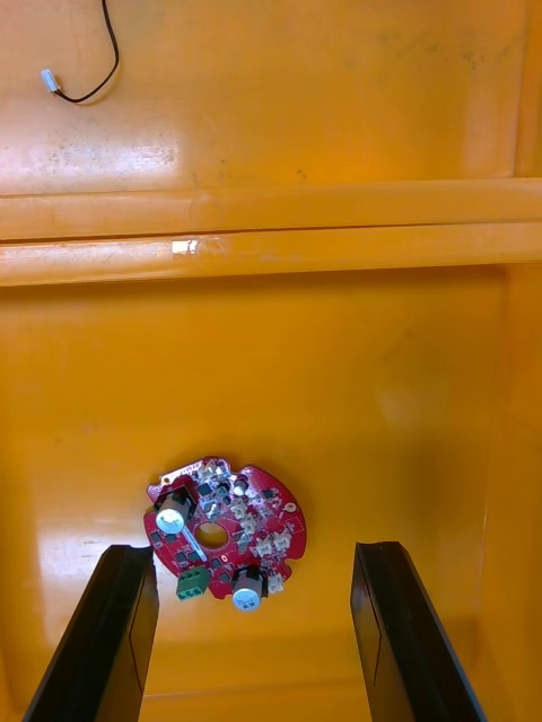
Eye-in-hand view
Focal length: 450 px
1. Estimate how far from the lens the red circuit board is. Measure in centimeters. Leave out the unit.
24.0
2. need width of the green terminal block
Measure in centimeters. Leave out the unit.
1.9
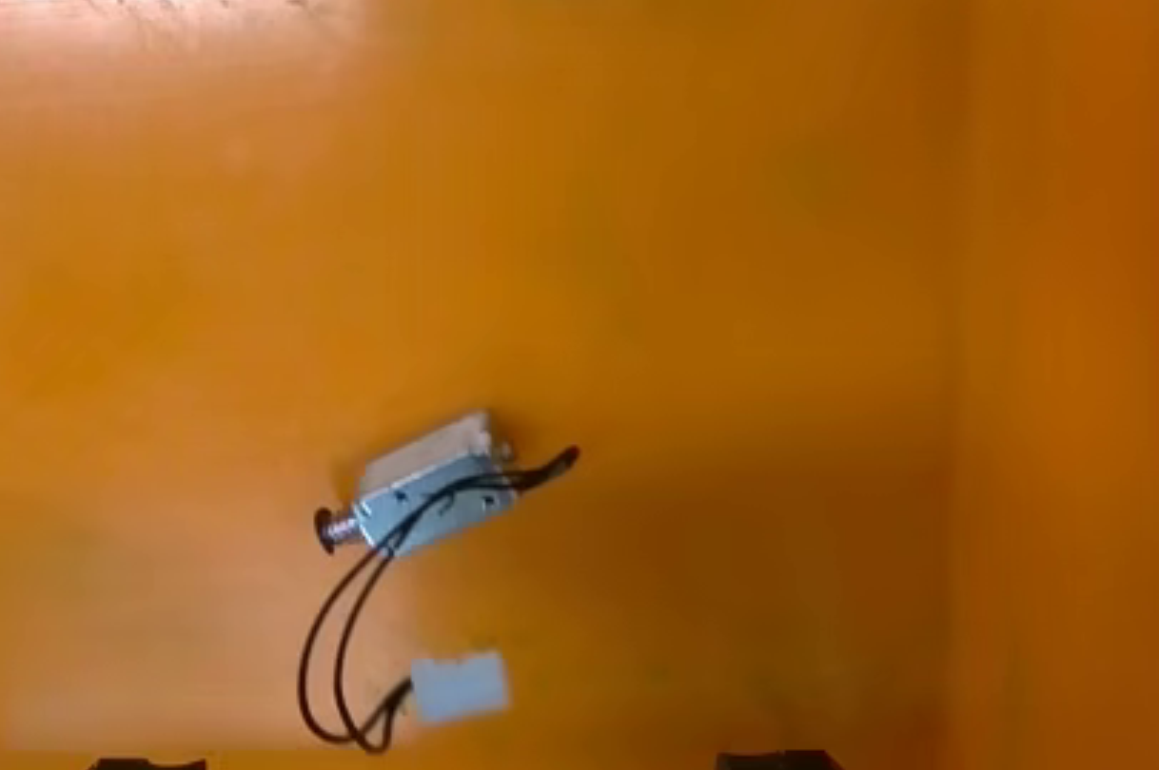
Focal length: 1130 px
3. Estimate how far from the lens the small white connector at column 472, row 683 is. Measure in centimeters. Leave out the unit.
17.1
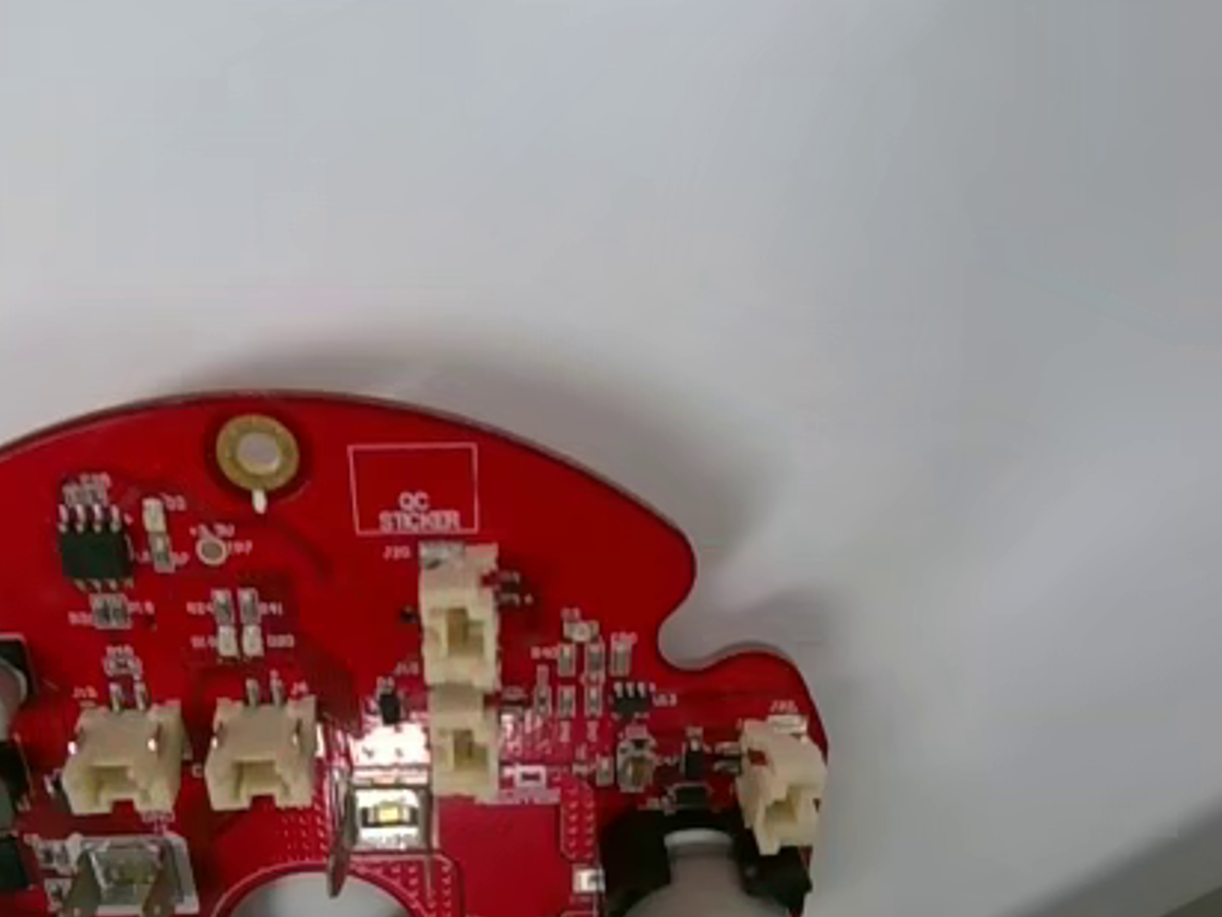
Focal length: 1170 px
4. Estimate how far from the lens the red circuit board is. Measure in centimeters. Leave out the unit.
9.8
